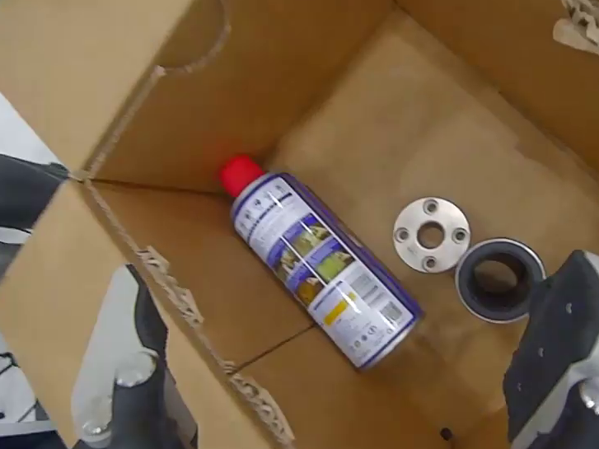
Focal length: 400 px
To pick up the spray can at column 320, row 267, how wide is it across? 6.0 cm
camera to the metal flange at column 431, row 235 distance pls It's about 30.3 cm away.
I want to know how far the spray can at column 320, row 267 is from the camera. About 28.2 cm.
